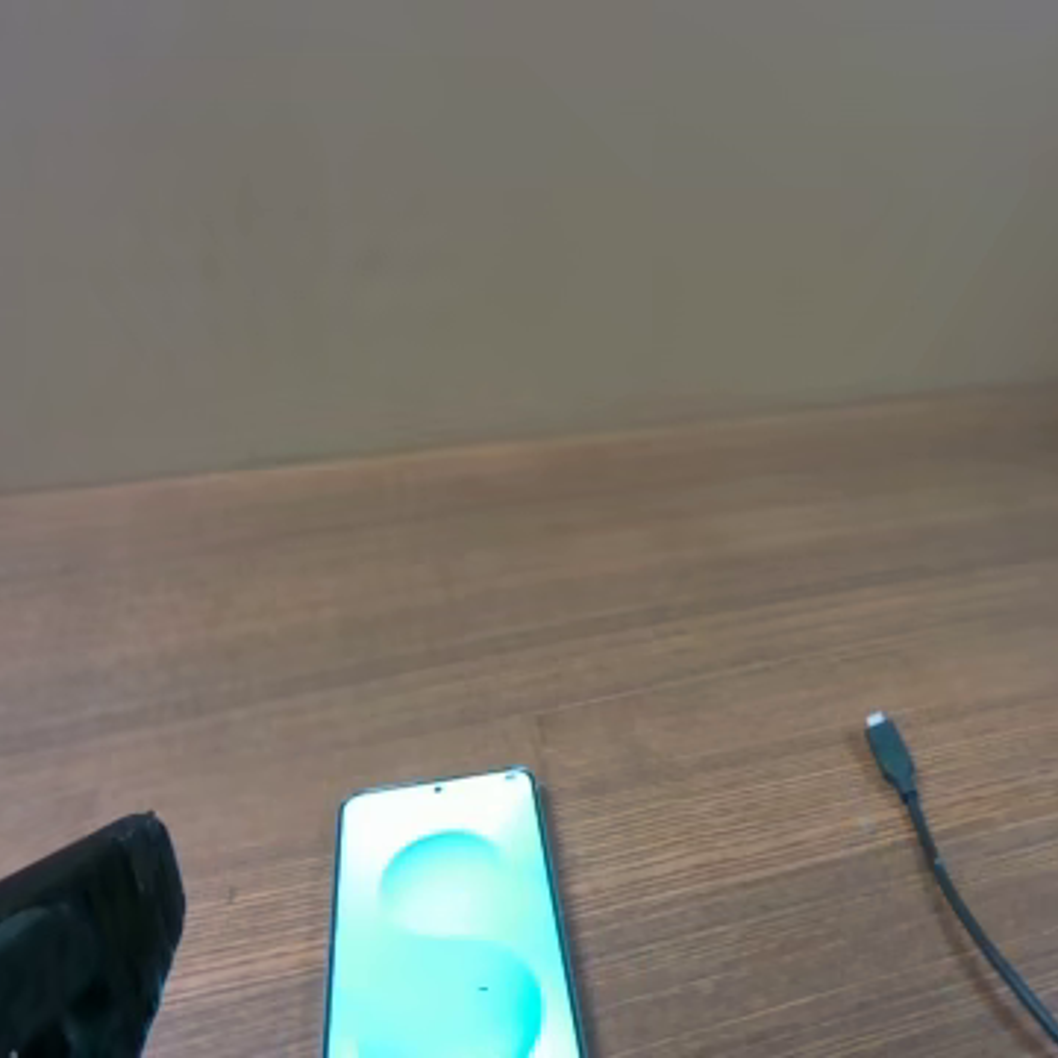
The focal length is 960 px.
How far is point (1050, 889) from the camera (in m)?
0.315
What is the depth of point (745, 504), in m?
0.554
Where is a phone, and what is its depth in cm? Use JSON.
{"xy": [454, 971], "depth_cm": 27.5}
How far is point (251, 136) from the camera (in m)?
0.511
